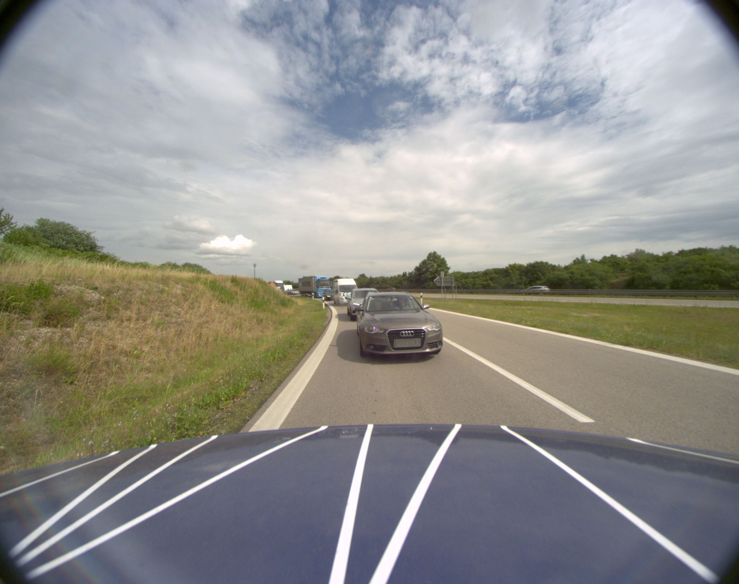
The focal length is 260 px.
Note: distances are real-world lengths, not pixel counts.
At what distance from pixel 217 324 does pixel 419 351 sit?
30.4 ft

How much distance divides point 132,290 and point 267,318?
6665 mm

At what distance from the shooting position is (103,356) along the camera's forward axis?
570cm

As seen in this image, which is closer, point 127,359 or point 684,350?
point 127,359

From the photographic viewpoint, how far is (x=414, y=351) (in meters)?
5.05

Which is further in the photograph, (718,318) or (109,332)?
(718,318)

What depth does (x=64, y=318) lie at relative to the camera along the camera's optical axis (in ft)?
19.1

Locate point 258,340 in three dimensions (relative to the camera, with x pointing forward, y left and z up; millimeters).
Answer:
(10607, 4594, -1867)

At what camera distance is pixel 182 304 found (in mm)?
10529

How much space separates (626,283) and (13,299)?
206ft

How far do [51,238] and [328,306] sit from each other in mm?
58822

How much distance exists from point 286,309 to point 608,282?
5770 cm

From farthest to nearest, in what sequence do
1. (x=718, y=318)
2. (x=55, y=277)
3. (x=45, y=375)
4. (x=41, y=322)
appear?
(x=718, y=318), (x=55, y=277), (x=41, y=322), (x=45, y=375)

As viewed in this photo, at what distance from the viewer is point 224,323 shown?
1102 centimetres

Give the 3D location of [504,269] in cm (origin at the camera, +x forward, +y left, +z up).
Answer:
(6405, -3292, 629)

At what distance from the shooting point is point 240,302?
15.8 m

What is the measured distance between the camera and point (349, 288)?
27.1 meters

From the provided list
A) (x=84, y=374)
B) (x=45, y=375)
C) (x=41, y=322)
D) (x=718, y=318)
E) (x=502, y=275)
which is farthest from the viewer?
(x=502, y=275)

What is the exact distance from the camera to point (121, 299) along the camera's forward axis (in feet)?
26.9

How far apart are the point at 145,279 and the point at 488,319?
50.1 ft

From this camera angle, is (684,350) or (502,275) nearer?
(684,350)

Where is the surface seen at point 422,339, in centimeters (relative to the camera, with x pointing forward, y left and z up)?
(521, -103, -90)

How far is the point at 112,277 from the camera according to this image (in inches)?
366
